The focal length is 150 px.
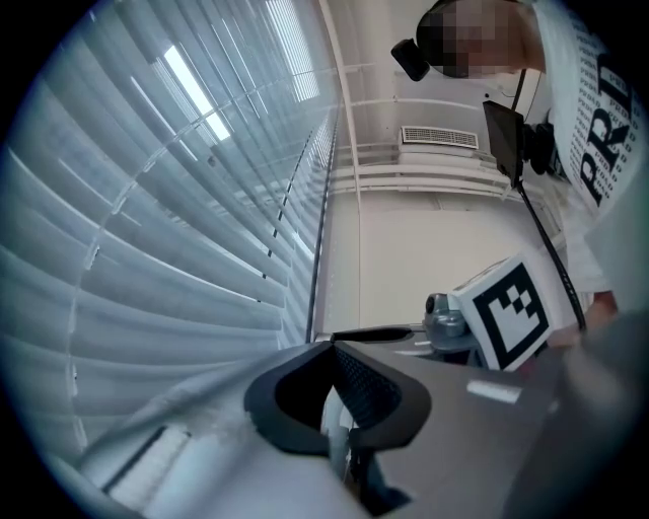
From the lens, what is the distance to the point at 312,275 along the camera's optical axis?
0.551ft

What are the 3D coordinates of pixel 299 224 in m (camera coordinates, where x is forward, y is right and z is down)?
(0.192, -0.036, -0.047)

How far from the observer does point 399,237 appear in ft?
4.97

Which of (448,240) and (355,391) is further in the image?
(448,240)

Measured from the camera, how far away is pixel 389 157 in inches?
57.11

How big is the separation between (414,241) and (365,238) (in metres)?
0.53

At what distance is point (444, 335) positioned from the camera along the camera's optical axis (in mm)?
94

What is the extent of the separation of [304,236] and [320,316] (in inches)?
3.83

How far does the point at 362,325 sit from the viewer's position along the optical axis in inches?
49.03

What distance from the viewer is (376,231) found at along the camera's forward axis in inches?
61.88

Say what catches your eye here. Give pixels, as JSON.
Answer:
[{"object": "thin white cord", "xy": [349, 455]}]

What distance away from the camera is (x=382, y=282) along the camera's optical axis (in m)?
1.36

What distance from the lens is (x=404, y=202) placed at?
1.71 meters

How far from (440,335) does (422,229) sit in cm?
177.9

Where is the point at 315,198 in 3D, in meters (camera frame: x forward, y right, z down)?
(0.207, -0.016, -0.090)

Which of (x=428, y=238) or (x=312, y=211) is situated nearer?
(x=312, y=211)

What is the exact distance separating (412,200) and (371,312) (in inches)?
57.73

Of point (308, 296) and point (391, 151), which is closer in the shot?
point (308, 296)
